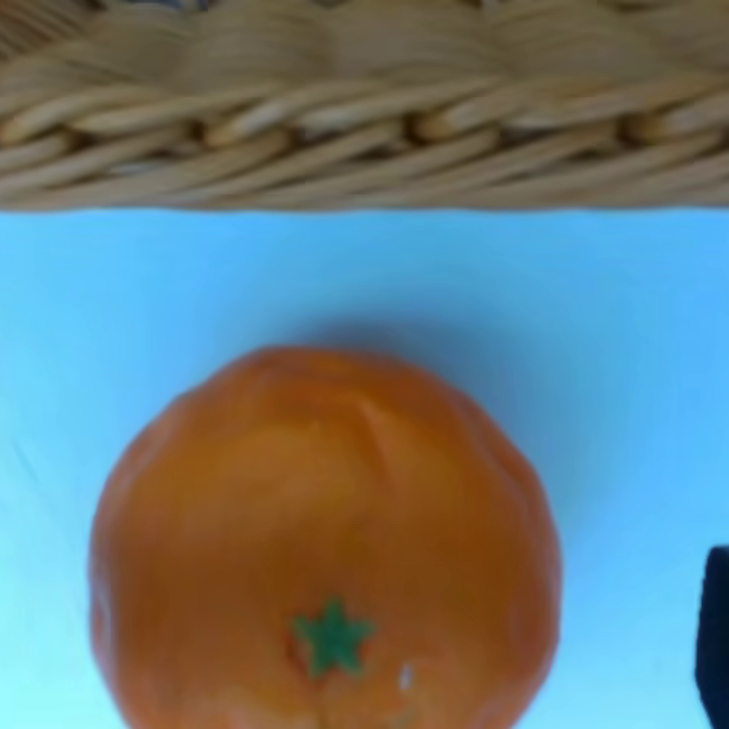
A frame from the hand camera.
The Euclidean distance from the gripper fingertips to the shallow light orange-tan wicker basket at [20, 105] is 7 centimetres.
